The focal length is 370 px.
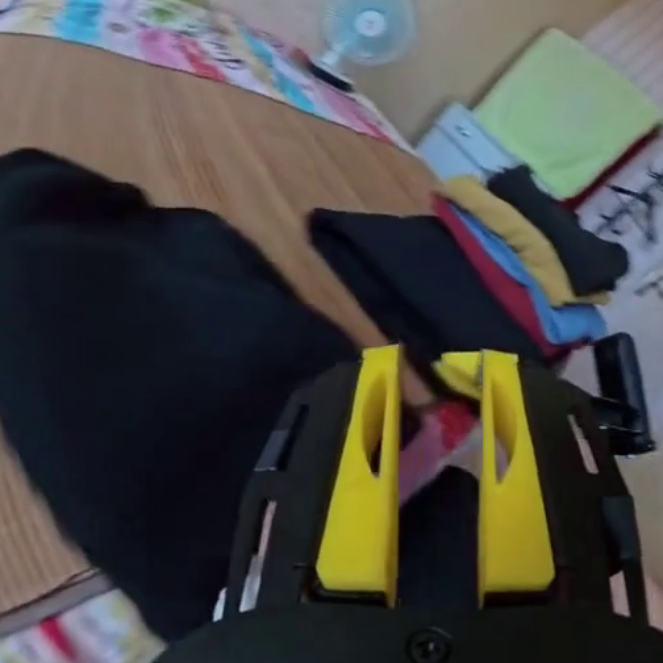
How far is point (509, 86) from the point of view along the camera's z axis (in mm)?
1746

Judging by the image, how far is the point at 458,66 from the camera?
5.501 feet

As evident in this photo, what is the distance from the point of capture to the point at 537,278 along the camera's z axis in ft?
1.431

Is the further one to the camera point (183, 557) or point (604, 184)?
point (604, 184)

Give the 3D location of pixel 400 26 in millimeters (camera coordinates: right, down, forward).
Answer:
(155, -1084, 1067)

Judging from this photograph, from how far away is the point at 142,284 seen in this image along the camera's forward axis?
0.270 m

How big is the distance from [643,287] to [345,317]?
2.075 metres

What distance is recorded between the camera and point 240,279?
1.080ft

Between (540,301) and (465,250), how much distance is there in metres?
0.131

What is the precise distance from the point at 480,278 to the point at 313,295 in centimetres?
23.6

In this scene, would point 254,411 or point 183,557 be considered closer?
point 183,557

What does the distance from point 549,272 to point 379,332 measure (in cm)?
24.7

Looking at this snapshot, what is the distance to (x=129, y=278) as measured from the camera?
26.8 centimetres

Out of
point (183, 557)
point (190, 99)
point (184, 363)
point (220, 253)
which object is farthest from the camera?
point (190, 99)

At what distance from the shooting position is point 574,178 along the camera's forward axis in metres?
1.606

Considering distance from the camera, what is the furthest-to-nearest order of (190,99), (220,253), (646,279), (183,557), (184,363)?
1. (646,279)
2. (190,99)
3. (220,253)
4. (184,363)
5. (183,557)

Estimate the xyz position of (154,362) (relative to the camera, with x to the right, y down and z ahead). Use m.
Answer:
(-0.117, 0.018, 0.237)

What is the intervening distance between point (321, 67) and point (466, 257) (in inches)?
43.27

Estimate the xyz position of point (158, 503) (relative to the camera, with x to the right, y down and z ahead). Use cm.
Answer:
(-10.0, 8.9, 18.7)

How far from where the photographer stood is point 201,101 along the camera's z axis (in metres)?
0.558

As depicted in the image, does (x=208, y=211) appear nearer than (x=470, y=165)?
Yes

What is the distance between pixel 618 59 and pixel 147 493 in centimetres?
286.0

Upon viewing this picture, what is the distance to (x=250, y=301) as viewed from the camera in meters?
0.311
